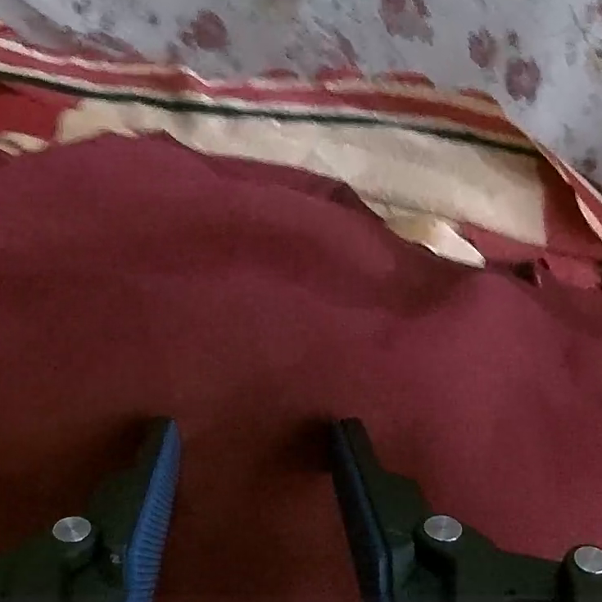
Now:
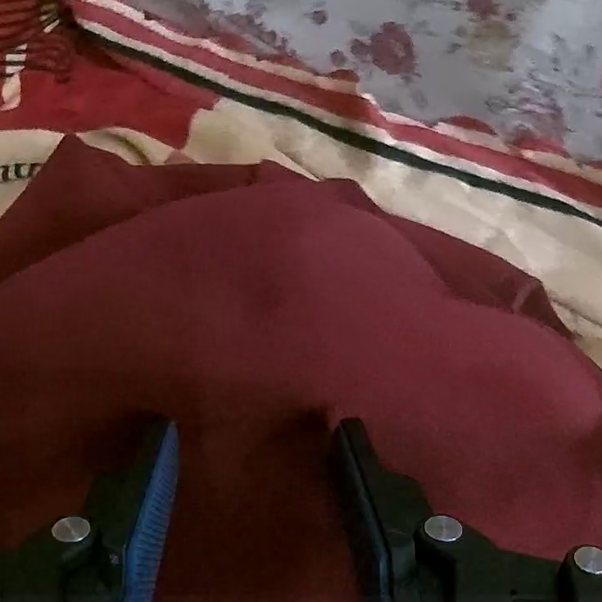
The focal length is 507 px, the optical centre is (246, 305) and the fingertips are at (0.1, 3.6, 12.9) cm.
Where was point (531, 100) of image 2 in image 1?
[321, 41]
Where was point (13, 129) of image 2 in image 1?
out of view
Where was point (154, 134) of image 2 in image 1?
[36, 135]
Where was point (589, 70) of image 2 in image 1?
[367, 3]
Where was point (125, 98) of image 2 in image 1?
[16, 114]
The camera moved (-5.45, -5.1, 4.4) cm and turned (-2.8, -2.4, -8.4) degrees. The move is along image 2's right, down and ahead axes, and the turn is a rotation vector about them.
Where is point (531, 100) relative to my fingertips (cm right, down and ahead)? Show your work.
In image 1: (321, 41)
Lens distortion: too large to triangulate
Estimated depth ≈ 18.3 cm
Right of the camera ≈ 12.5 cm
Down from the camera ≈ -9.0 cm
Offset = (right, down, depth) - fingertips = (12.5, -9.0, 18.3) - (0.1, 3.6, 12.9) = (12.4, -12.6, 5.4) cm
Between the fingers? no
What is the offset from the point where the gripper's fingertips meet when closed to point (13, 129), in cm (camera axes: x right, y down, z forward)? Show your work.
In image 1: out of view, so can't triangulate
Estimated depth ≈ 24.2 cm
Right of the camera ≈ -12.6 cm
Down from the camera ≈ -9.5 cm
Offset = (right, down, depth) - fingertips = (-12.6, -9.5, 24.2) - (0.1, 3.6, 12.9) = (-12.7, -13.1, 11.3) cm
Between the fingers? no
